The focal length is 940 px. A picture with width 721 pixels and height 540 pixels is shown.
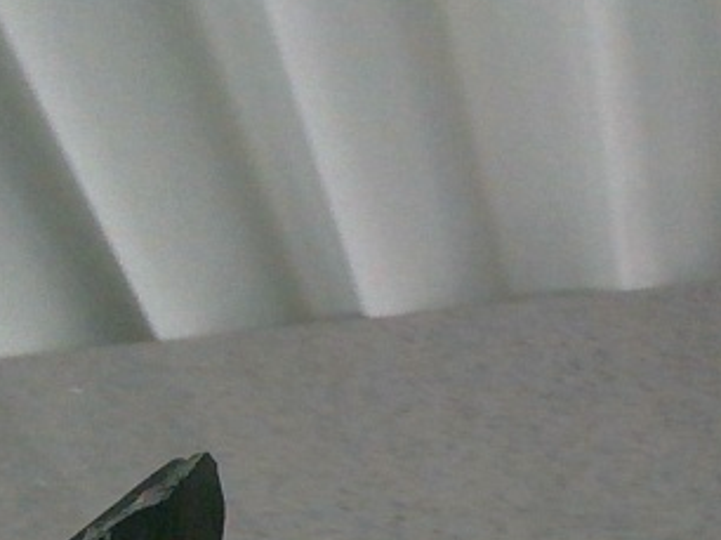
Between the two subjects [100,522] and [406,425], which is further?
[406,425]

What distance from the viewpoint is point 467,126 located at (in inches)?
20.76

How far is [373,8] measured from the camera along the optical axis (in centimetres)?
50.0

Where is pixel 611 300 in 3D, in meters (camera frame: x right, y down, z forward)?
(0.139, 0.017, 0.508)

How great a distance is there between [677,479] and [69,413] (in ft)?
1.105

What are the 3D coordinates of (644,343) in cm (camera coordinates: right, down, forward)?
(14.7, 3.8, 47.3)

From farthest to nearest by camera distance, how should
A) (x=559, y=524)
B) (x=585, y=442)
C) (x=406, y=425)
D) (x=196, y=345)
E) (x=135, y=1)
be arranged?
(x=196, y=345), (x=135, y=1), (x=406, y=425), (x=585, y=442), (x=559, y=524)

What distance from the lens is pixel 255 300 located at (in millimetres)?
605

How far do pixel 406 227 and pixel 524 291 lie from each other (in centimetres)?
8.2

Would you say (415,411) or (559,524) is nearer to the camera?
(559,524)

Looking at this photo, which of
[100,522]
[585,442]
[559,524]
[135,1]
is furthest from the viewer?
[135,1]

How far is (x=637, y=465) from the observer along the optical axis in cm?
40.7

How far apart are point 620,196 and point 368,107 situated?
0.497 feet

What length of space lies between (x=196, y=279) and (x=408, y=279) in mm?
130

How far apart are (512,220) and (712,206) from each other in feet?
0.384

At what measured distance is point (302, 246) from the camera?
1.939 ft

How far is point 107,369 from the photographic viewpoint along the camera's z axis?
580 millimetres

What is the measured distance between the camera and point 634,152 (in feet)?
1.678

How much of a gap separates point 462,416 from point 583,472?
73mm

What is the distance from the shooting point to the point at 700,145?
0.504 meters

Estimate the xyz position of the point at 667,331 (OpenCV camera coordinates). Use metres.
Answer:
(0.161, 0.032, 0.476)

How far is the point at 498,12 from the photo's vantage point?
0.486 m

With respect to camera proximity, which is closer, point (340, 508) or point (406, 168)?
point (340, 508)
